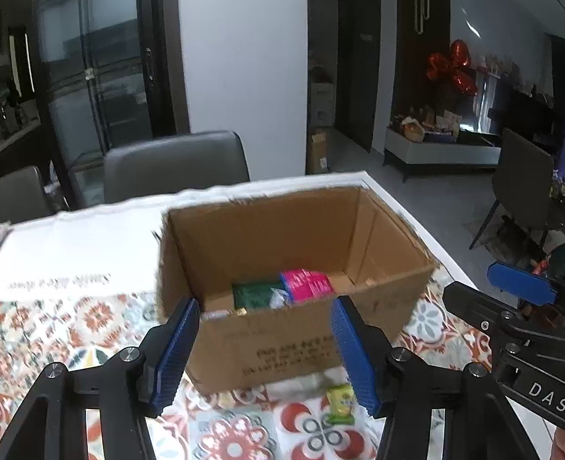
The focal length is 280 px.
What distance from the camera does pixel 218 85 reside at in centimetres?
115.2

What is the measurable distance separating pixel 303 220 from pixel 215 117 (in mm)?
1116

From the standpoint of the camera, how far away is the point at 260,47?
3.567 ft

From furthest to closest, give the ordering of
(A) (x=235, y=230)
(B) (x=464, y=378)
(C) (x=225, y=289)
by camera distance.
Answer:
1. (C) (x=225, y=289)
2. (A) (x=235, y=230)
3. (B) (x=464, y=378)

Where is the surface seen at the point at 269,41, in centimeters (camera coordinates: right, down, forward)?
(-4.7, -87.8, 107.9)

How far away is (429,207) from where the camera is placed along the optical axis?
1952 mm

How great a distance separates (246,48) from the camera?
3.530 feet

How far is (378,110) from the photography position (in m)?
2.484

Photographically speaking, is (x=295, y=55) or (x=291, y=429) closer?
(x=291, y=429)

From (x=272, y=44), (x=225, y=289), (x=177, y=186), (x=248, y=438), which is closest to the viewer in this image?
(x=248, y=438)

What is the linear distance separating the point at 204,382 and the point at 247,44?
4.275ft

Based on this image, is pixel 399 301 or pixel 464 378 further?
pixel 399 301

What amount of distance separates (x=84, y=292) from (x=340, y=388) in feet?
1.338

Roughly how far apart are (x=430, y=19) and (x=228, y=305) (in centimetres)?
278.1

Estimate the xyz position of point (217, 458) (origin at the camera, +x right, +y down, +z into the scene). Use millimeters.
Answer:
(-60, 229, 201)

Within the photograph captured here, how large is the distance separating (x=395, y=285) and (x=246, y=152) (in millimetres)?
1301

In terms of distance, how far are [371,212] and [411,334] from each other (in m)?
0.174

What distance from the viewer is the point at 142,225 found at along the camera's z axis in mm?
512

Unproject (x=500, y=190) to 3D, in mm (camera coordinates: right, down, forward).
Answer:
(1232, -218, 1187)

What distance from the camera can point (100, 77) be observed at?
1015mm

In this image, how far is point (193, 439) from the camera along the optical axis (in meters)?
0.216

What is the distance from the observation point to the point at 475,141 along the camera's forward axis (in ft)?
7.414
